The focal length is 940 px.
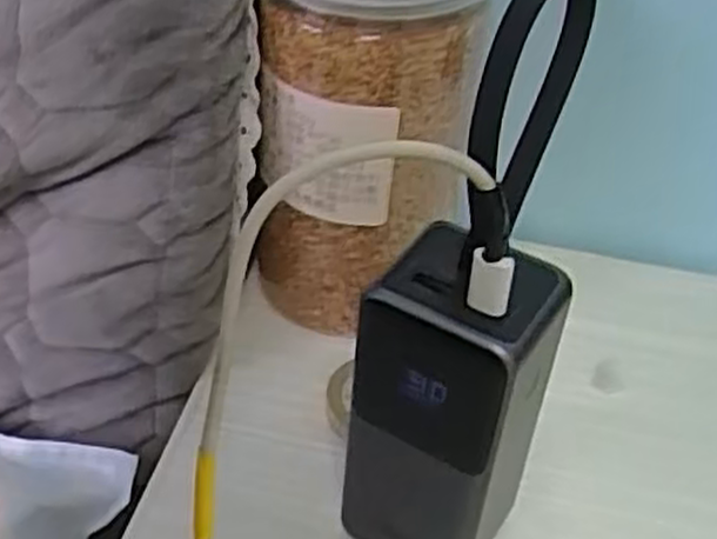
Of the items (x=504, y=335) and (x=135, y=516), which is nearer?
(x=504, y=335)

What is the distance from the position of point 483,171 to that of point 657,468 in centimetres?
22.8

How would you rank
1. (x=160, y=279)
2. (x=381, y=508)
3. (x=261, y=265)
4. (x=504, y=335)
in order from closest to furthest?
(x=504, y=335), (x=381, y=508), (x=160, y=279), (x=261, y=265)

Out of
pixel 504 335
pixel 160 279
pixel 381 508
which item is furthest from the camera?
pixel 160 279

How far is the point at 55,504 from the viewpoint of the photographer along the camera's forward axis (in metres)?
0.402

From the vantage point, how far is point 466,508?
323 mm

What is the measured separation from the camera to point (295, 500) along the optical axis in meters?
0.389

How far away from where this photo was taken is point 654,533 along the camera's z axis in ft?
1.291

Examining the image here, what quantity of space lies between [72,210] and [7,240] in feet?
0.115

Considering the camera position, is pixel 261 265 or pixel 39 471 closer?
pixel 39 471

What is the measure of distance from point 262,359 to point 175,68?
0.488 ft

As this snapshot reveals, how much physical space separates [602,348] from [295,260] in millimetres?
155

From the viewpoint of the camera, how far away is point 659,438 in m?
0.433

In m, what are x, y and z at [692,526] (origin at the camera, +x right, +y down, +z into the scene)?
(0.137, 0.106, 0.399)

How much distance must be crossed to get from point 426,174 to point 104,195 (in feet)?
0.448

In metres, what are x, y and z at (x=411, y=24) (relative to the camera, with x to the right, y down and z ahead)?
(0.020, -0.093, 0.358)

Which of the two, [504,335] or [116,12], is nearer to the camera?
[504,335]

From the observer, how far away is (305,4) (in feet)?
1.182

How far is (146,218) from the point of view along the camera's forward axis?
39.1cm

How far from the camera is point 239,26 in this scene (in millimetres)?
373

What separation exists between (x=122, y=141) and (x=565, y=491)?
0.762ft

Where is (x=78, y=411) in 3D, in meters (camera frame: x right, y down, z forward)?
(-0.132, 0.067, 0.439)

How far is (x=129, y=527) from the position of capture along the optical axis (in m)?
0.369
